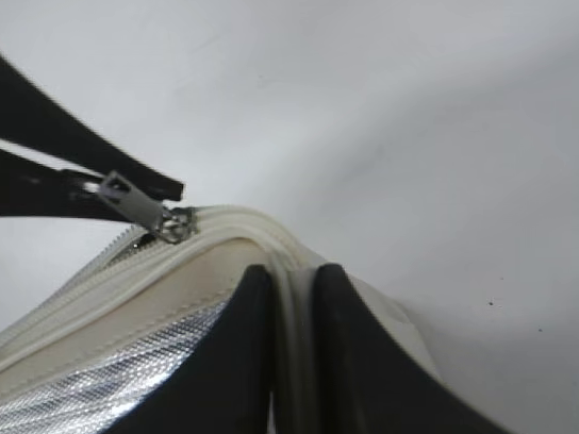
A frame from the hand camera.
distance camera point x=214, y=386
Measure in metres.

About 0.075 m.

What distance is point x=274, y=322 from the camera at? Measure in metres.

Approximately 0.105 m.

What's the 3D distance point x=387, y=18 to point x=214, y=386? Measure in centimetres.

Straight line: 25.7 cm.

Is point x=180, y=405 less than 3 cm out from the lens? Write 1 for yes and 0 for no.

0

